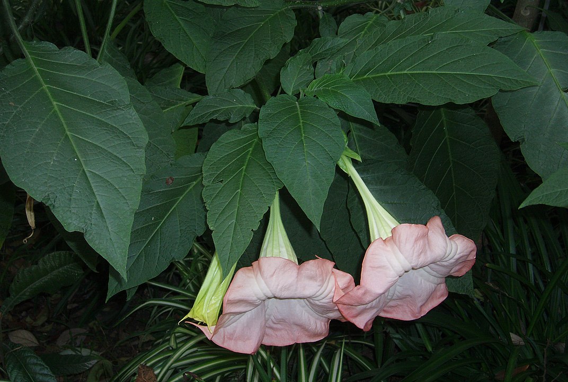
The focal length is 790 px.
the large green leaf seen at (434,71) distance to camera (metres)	0.852
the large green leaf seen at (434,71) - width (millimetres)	74
